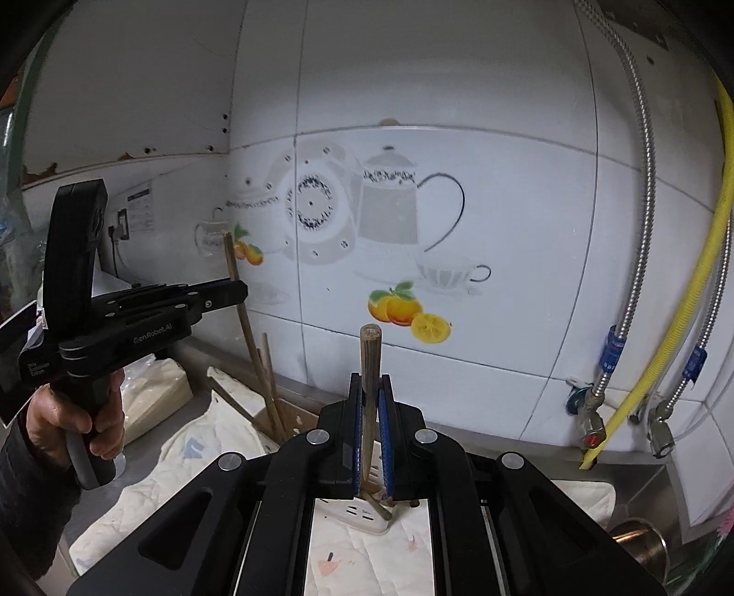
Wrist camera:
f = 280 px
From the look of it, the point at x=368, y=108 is 24 centimeters from the camera.
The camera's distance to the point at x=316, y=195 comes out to 30 centimeters.
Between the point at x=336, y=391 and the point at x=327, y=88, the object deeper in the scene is the point at x=336, y=391.
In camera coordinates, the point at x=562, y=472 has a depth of 28 centimeters.
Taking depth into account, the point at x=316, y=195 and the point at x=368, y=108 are 12 centimeters apart.
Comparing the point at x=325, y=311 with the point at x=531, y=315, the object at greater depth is the point at x=325, y=311.
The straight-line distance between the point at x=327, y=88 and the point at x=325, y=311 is 28 centimeters.
